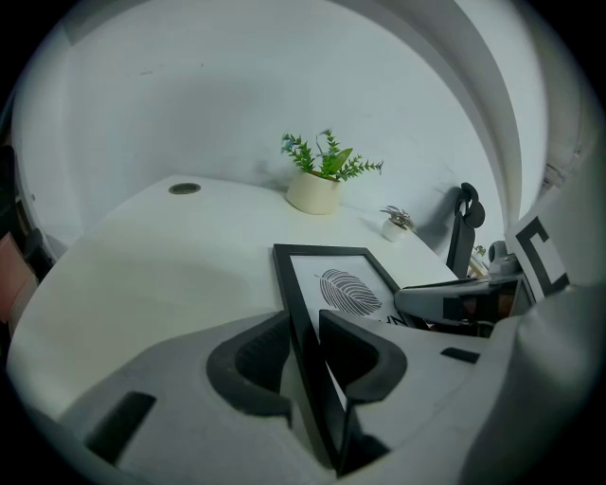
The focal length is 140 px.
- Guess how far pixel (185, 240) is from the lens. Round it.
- 14 centimeters.
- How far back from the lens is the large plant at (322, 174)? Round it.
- 29 centimeters.
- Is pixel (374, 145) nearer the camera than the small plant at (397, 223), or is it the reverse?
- The small plant at (397, 223).
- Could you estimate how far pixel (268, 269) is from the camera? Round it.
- 15 centimeters.
